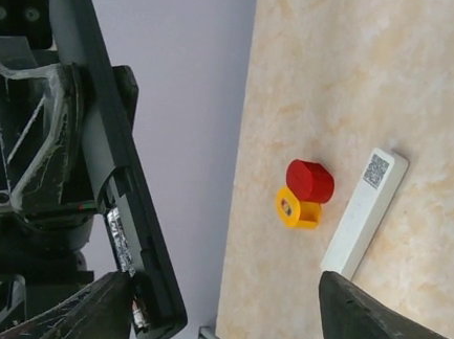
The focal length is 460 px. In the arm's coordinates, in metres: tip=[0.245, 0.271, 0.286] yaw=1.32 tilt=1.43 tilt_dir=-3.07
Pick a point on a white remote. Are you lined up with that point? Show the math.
White remote: pixel (387, 164)
Where the gripper would land if lowered vertically: (223, 279)
Gap right in the picture: about -0.153 m, after correcting for the viewing angle (in raw pixels, the point is right of the landing spot)
Gap up in the picture: about 0.164 m
Picture right, in the arm's axes = (cos(yaw), sin(yaw)) = (cos(1.32), sin(1.32)) = (0.248, 0.969)
Picture up, in the arm's axes = (-sin(yaw), cos(yaw)) = (-0.969, 0.248)
Move = gap right * picture right + gap up * picture up = -0.153 * (0.248, 0.969) + 0.164 * (-0.969, 0.248) = (-0.197, -0.108) m
Goal = tip + move = (0.245, 0.271) + (-0.197, -0.108) = (0.048, 0.163) m
Length of the move = sqrt((-0.197)^2 + (-0.108)^2) = 0.225 m
Lined up (within 0.02 m)? 0.225 >= 0.02, so no
